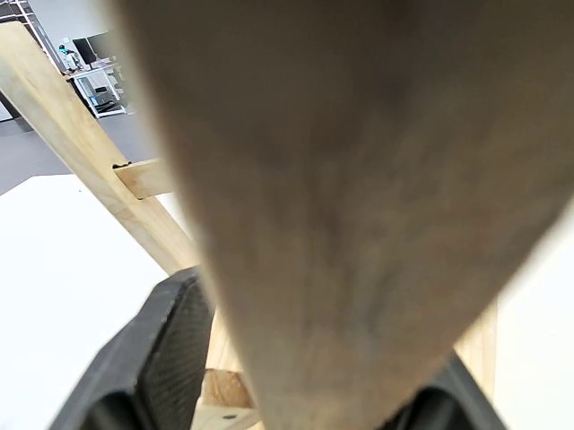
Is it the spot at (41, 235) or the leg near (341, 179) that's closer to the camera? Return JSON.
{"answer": "leg near (341, 179)"}

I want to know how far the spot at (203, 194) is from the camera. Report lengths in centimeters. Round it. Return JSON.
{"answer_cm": 5}

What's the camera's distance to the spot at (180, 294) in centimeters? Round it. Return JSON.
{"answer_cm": 7}

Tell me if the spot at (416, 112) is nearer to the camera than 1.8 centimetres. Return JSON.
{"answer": false}

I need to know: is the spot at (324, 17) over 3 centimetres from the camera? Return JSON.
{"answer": true}

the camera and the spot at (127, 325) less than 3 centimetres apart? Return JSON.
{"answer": false}

